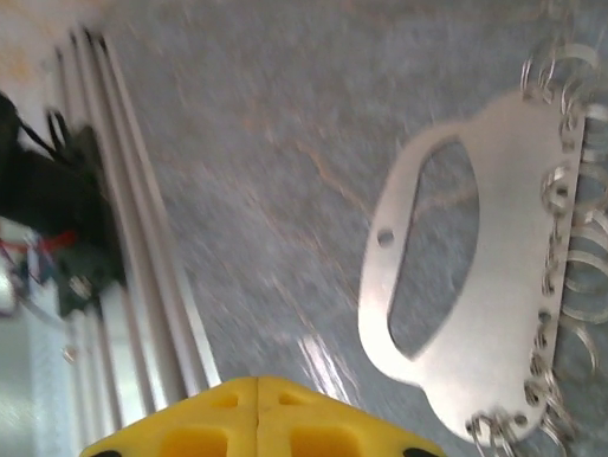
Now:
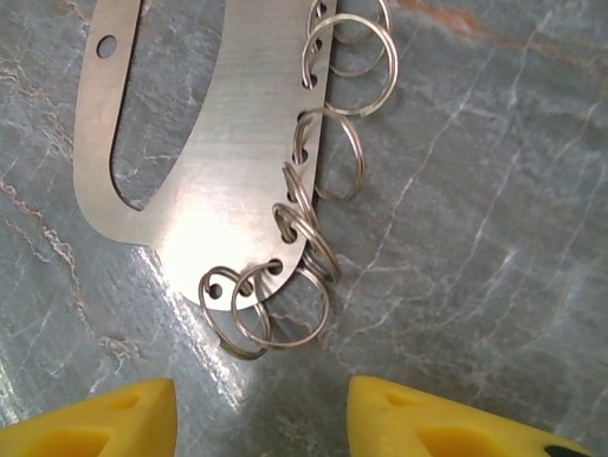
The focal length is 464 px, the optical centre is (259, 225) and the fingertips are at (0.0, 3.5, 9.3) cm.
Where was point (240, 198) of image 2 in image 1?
[492, 364]
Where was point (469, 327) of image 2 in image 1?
out of view
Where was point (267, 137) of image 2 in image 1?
[513, 324]
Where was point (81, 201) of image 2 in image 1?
[365, 345]
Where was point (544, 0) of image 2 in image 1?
out of view
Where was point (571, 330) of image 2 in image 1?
out of view
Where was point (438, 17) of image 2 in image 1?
out of view
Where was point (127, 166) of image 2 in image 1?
[400, 324]
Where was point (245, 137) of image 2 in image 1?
[495, 321]
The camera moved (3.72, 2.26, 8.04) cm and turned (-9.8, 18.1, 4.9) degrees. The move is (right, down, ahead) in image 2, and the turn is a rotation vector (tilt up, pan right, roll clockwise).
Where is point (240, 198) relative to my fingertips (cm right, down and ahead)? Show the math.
Match in image 1: (492, 364)
Lens distortion: small
Corrected for the turn = (492, 364) rotated by (9.8, -18.1, -4.9) degrees = (331, 260)
Disparity in x = 331 - 240 = 91 px
Pixels from centre = 331 - 259 = 72 px
Depth = (focal length · move right - pixels from centre · move ahead) / disparity = (464 · 3.72 - 72 · 8.04) / 91 = (1726.08 - 578.88) / 91 = 1147.2 / 91 = 12.6 cm
Right of the camera = (x - centre x) · depth / focal length = (240 - 259) · 12.6 / 464 = -0.5 cm
Down from the camera = (y - centre y) · depth / focal length = (198 - 225) · 12.6 / 464 = -0.7 cm
Offset = (right, down, depth) - fingertips = (-0.5, -0.7, 12.6) - (0.0, 3.5, 9.3) = (-0.5, -4.2, 3.3) cm
Between the fingers? no
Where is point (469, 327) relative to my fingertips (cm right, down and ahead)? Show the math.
Match in image 1: out of view, so can't triangulate
Estimated depth ≈ 10.0 cm
Right of the camera = (x - centre x) · depth / focal length = (469 - 259) · 10.0 / 464 = 4.5 cm
Down from the camera = (y - centre y) · depth / focal length = (327 - 225) · 10.0 / 464 = 2.2 cm
Offset = (right, down, depth) - fingertips = (4.5, 2.2, 10.0) - (0.0, 3.5, 9.3) = (4.5, -1.3, 0.7) cm
Between the fingers? maybe
